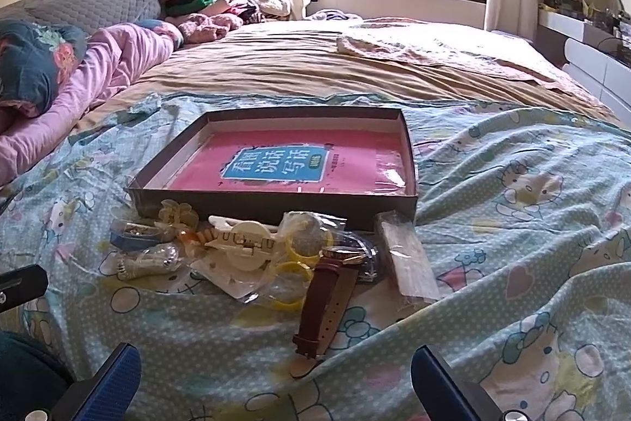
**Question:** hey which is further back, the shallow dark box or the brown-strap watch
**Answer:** Probably the shallow dark box.

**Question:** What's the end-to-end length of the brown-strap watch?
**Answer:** 3.1 in or so.

